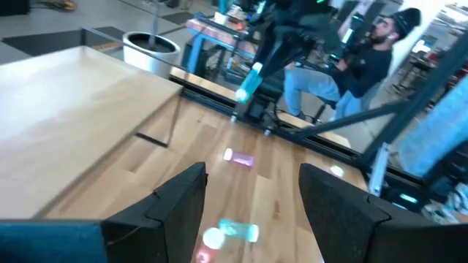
The axial distance from the jaws to the pink bottle at (243, 159) is 0.399 m.
